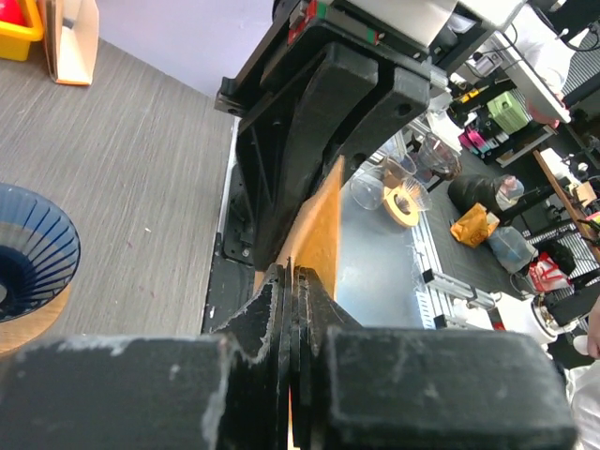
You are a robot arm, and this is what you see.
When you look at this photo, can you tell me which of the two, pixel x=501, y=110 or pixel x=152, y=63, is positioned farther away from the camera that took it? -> Pixel x=501, y=110
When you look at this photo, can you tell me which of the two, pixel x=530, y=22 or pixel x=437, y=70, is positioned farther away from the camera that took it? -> Pixel x=530, y=22
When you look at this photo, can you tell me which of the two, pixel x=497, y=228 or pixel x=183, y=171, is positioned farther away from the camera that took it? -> Pixel x=497, y=228
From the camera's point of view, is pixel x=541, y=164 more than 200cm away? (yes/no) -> Yes
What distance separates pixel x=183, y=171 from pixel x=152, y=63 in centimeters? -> 25.6cm
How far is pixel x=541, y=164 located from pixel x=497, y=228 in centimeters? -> 75.8cm
